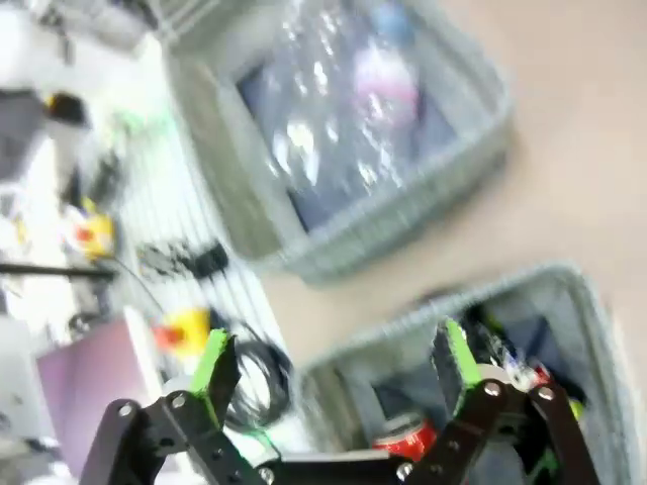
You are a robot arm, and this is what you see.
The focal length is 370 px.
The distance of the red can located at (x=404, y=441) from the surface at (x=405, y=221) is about 16.7 cm.
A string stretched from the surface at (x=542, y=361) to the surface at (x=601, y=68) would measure 26.3 cm.
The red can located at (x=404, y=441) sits 25.3 cm from the camera.
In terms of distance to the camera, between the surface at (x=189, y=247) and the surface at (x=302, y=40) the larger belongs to the surface at (x=189, y=247).
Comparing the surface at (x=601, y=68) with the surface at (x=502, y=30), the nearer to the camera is the surface at (x=601, y=68).
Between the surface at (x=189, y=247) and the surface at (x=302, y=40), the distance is 41.7 cm.
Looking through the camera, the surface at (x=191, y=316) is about 55.9 cm away.
